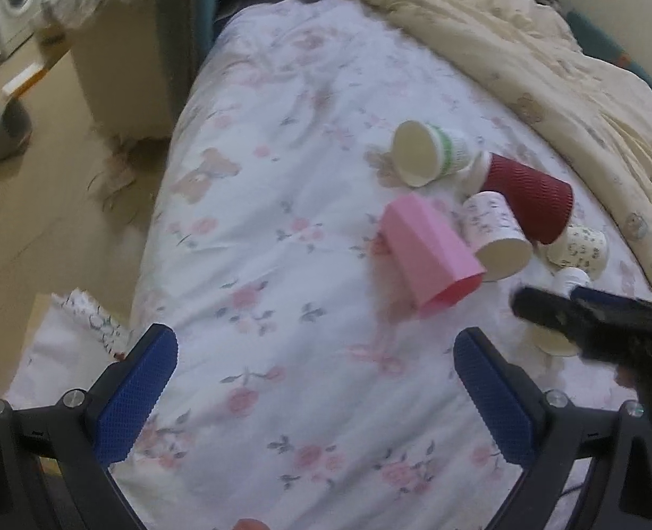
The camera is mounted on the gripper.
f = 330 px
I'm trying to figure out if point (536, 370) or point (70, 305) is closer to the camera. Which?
point (536, 370)

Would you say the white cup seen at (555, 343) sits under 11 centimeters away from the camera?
no

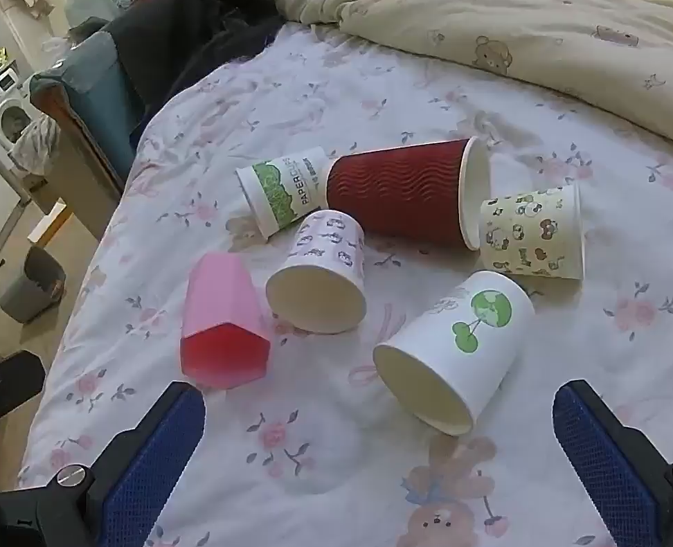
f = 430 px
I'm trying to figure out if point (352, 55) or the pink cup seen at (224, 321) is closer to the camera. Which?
the pink cup seen at (224, 321)

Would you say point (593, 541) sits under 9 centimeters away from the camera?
no

